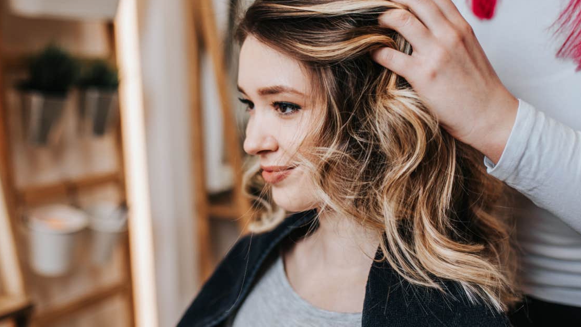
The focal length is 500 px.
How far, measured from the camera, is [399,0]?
1.75 feet

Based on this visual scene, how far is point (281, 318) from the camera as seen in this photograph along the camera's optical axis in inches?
31.1

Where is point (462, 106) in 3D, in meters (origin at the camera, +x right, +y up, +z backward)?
(0.18, 0.06, -0.50)

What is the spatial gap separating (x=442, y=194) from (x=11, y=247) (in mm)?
1124

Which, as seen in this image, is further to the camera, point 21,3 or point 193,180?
point 193,180

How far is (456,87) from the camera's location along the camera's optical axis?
1.64ft

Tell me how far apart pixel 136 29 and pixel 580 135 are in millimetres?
1421

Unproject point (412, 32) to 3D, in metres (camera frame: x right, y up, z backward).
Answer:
(0.13, 0.14, -0.51)

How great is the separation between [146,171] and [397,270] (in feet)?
3.94

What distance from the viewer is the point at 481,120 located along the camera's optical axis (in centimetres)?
50

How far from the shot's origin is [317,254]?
824 mm

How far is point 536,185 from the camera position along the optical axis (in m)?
0.50

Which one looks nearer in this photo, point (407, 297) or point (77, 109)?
point (407, 297)

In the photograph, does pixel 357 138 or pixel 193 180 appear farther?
pixel 193 180

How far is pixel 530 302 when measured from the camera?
741 mm

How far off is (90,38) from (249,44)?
120 centimetres

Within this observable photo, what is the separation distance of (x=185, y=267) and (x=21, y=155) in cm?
64

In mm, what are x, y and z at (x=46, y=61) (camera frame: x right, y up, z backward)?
(-661, 276, -1382)

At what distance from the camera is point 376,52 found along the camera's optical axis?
591 mm

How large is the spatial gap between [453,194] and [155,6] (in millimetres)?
1276

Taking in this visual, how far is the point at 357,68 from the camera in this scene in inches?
25.2

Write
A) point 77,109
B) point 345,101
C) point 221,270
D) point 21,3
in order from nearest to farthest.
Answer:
point 345,101 < point 221,270 < point 21,3 < point 77,109

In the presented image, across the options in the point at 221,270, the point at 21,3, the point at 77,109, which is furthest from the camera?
the point at 77,109
